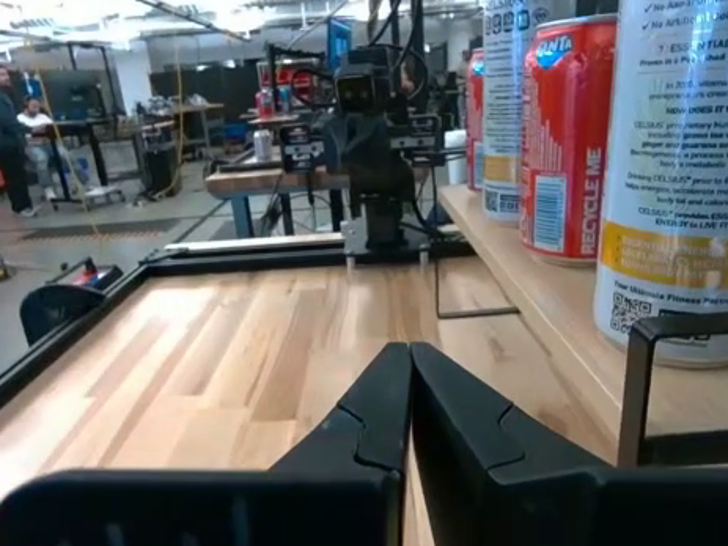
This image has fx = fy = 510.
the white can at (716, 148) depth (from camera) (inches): 5.9
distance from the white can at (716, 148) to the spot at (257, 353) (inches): 17.6
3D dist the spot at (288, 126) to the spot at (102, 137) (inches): 199.6
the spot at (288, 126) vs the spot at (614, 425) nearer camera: spot at (614, 425)
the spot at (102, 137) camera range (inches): 193.2
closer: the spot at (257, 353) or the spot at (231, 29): spot at (257, 353)
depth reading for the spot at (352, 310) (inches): 24.0
